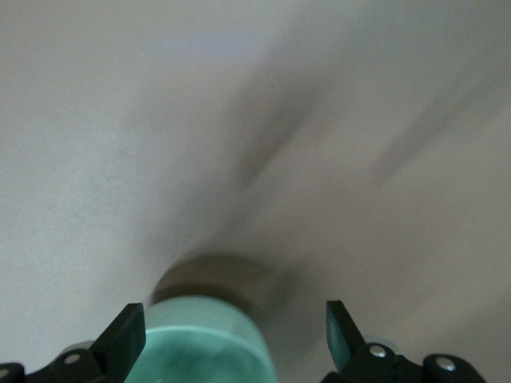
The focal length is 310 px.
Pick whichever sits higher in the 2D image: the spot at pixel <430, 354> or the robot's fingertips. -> The robot's fingertips
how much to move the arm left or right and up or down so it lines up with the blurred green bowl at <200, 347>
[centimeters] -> Left by 3.5 cm, down by 7.4 cm
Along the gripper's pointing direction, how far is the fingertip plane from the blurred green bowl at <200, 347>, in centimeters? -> 7.5 cm
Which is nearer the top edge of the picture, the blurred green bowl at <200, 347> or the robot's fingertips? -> The robot's fingertips
